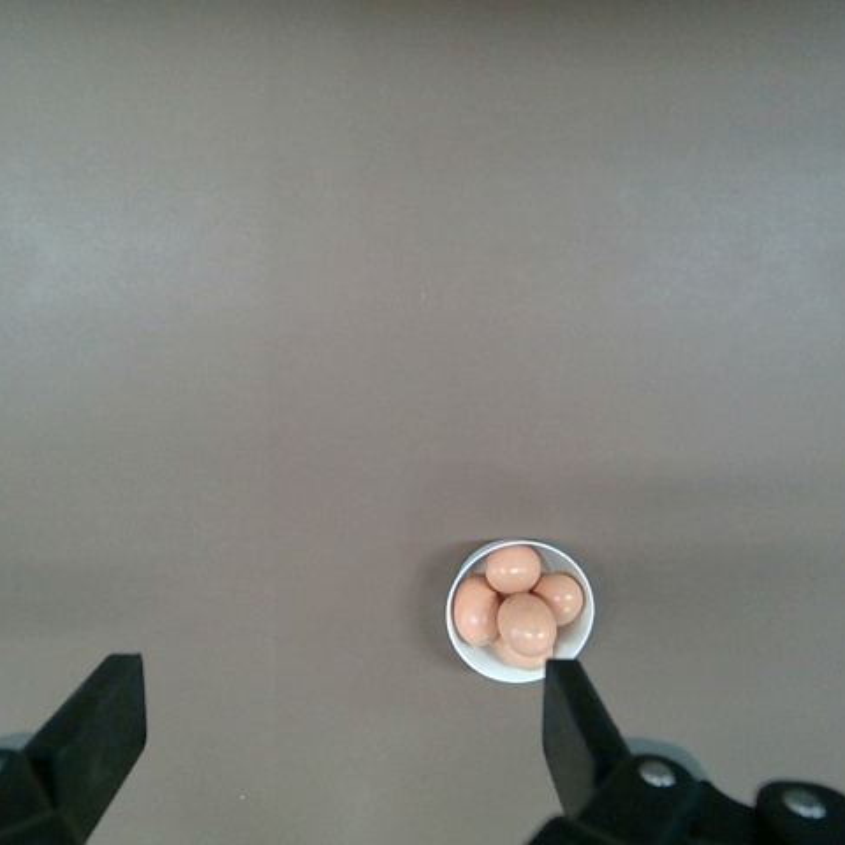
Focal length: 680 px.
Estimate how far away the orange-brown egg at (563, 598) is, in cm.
52.7
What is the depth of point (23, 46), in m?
0.516
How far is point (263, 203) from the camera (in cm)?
53.6
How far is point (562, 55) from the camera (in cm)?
52.4
